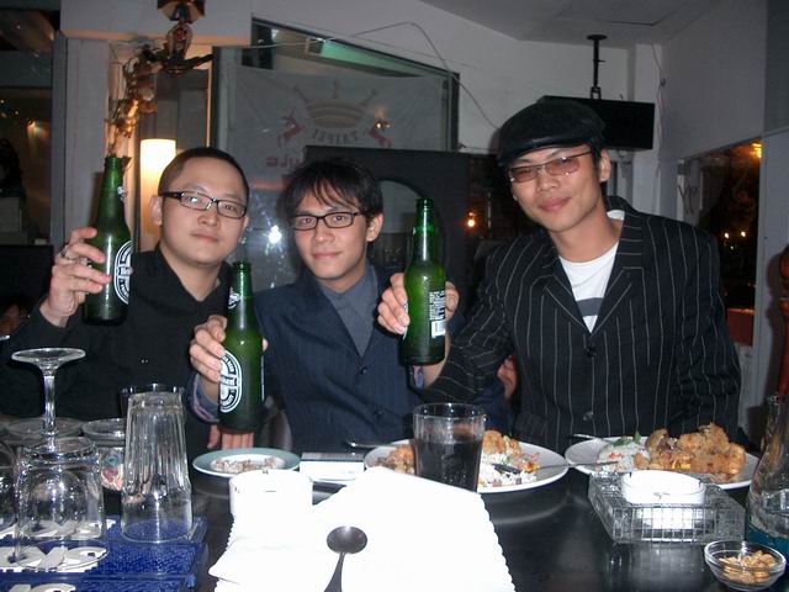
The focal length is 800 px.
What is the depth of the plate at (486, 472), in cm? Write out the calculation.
Edge pixels: (364, 465), (568, 470)
Physical size ≈ 27.6 cm
Size in the image = √((568 − 364)² + (470 − 465)²) = 204 px
Depth = focal length × physical size ÷ size in the image = 800 × 27.6 ÷ 204 = 108.2 cm
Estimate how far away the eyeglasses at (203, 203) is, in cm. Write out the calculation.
Edge pixels: (161, 193), (246, 213)
Physical size ≈ 16.3 cm
Size in the image = √((246 − 161)² + (213 − 193)²) = 87 px
Depth = focal length × physical size ÷ size in the image = 800 × 16.3 ÷ 87 = 149.9 cm
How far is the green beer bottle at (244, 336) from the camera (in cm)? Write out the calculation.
Edge pixels: (242, 259), (242, 433)
Physical size ≈ 23.8 cm
Size in the image = 433 − 259 = 174 px
Depth = focal length × physical size ÷ size in the image = 800 × 23.8 ÷ 174 = 109.4 cm
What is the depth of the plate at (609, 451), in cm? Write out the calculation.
Edge pixels: (565, 452), (753, 473)
Physical size ≈ 25.6 cm
Size in the image = √((753 − 565)² + (473 − 452)²) = 189 px
Depth = focal length × physical size ÷ size in the image = 800 × 25.6 ÷ 189 = 108.4 cm
